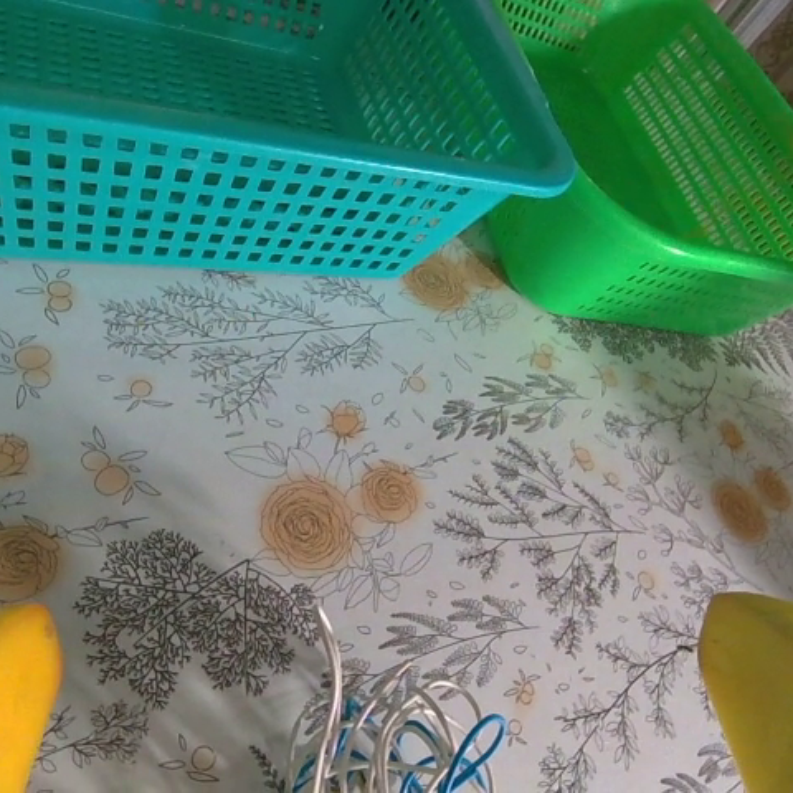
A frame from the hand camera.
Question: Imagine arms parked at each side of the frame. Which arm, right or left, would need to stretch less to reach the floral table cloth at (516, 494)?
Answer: Right.

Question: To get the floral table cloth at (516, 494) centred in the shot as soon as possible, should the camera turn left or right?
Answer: Right.

